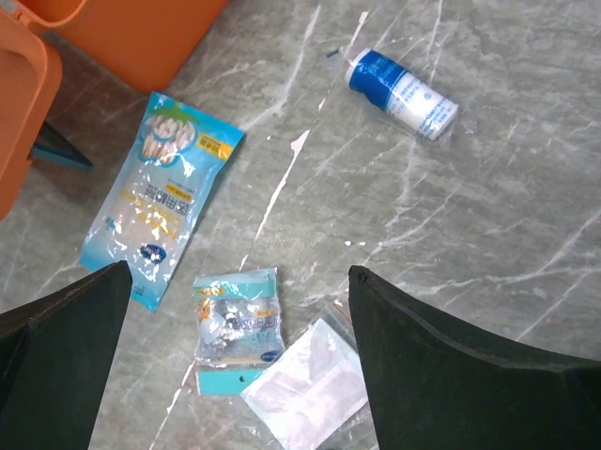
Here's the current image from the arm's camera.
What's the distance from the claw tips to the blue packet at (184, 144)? 0.226 m
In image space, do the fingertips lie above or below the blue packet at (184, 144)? below
